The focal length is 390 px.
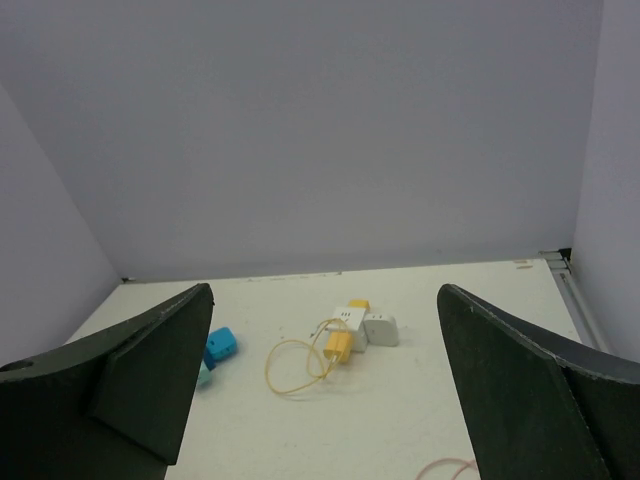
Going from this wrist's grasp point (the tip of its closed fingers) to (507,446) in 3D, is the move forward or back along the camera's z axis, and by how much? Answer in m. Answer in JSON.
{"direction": "back", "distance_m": 0.057}

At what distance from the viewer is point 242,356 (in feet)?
2.542

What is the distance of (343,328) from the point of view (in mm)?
701

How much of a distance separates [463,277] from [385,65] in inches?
17.70

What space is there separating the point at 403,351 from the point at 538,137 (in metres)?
0.471

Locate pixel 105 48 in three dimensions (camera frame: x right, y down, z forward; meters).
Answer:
(-0.447, -0.398, 0.781)

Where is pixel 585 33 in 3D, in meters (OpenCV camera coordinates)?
(0.416, -0.344, 0.628)

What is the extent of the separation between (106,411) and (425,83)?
0.749m

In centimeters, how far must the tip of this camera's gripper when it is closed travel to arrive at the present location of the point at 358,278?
75.8

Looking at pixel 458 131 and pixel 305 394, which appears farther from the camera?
pixel 458 131

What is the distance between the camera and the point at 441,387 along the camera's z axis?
0.624 m

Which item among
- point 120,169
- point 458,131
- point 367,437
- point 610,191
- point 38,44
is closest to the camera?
point 367,437

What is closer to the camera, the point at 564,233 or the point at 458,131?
the point at 458,131

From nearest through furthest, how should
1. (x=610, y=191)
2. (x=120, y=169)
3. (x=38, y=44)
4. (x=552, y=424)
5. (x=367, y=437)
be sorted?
(x=552, y=424)
(x=367, y=437)
(x=610, y=191)
(x=38, y=44)
(x=120, y=169)

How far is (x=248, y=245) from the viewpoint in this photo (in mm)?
1004

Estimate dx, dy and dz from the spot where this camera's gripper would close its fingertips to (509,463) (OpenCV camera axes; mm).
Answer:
(44, 33, -58)

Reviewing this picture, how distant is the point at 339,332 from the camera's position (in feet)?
2.301

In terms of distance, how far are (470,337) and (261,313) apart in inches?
31.18

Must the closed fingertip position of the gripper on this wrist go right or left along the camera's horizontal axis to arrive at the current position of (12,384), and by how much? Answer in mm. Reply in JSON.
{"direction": "left", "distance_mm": 44}

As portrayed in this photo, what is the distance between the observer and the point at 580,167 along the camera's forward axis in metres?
0.747

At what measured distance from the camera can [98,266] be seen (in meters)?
1.095

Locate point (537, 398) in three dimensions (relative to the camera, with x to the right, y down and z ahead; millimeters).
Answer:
(42, 31, 79)

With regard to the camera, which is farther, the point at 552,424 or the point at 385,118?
the point at 385,118

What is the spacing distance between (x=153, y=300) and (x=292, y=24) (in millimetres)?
737

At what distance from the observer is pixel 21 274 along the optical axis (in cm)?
88.8

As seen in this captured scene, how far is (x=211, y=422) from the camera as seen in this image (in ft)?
2.173

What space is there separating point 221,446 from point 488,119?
2.408 feet
